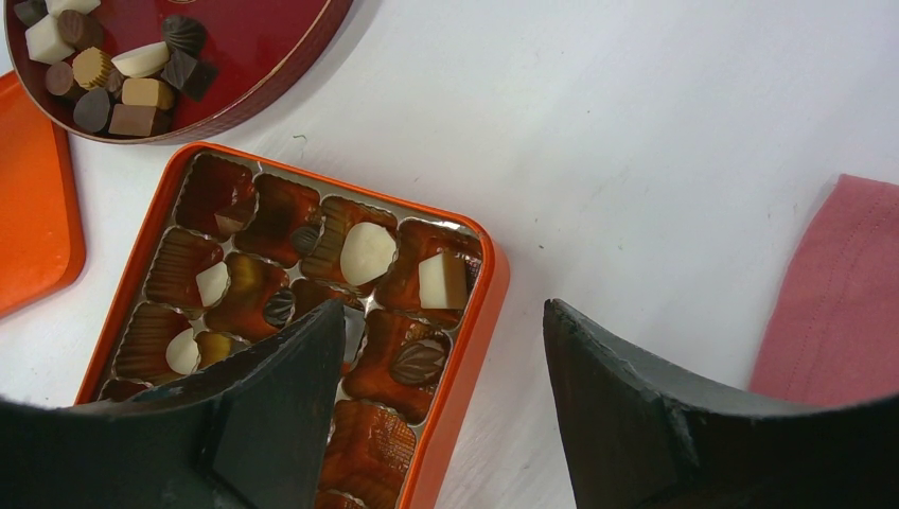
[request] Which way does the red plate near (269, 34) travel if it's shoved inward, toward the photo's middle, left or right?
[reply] Right.
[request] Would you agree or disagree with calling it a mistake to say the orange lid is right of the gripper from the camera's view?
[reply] Agree.
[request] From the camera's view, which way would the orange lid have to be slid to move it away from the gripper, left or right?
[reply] Left.
